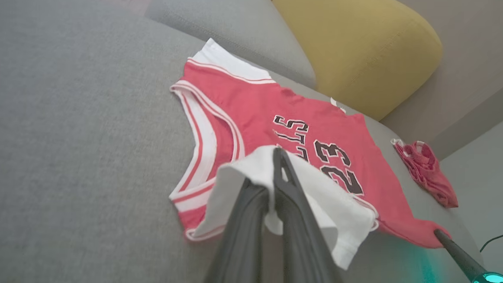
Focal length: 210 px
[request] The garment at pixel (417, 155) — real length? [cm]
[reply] Roughly 17.4 centimeters at its longest.
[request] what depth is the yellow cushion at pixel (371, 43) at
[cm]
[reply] That's 67.6 centimeters.
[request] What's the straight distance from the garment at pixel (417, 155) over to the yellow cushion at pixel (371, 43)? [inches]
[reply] Around 15.1 inches, point to point.
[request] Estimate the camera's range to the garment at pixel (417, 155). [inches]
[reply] It's 20.4 inches away.
